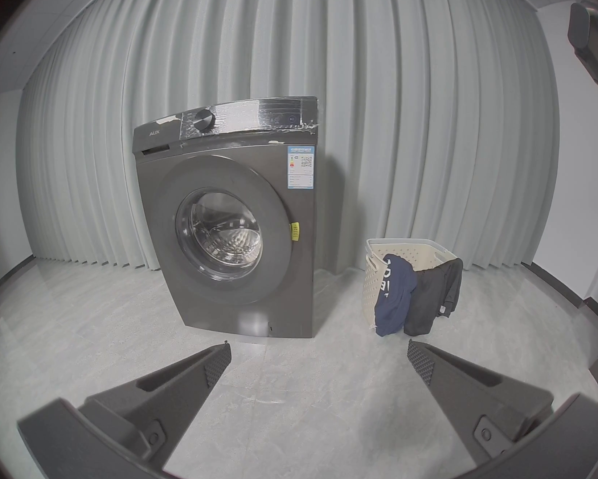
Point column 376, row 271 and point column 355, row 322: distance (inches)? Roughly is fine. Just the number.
12
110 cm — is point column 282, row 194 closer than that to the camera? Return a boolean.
True
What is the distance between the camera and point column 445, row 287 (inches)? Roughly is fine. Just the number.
24
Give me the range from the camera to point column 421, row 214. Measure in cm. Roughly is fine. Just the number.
106
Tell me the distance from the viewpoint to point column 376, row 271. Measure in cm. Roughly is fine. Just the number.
69
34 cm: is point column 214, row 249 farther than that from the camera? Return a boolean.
True
